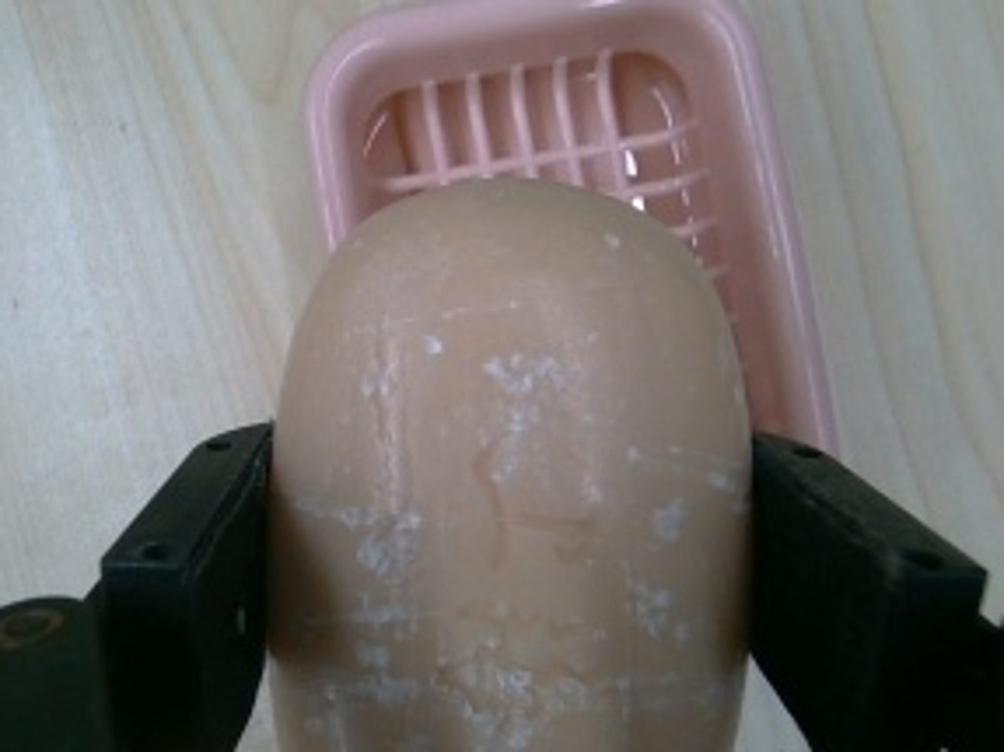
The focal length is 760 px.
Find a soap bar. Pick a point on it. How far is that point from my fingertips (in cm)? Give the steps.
Where the fingertips would meet: pixel (485, 463), depth: about 11.2 cm
Soap bar: pixel (505, 512), depth: about 7.3 cm
Forward = object depth - fingertip depth = 7.3 - 11.2 = -3.9 cm
Right of the fingertips: about -0.1 cm
Down from the fingertips: about 0.2 cm
Total distance = sqrt(forward^2 + right^2 + down^2) = sqrt((-3.9)^2 + (-0.1)^2 + 0.2^2) = 3.9 cm
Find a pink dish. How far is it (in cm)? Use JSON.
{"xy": [592, 96], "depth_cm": 14.6}
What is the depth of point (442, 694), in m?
0.072
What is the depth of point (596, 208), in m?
0.082
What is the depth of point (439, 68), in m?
0.139
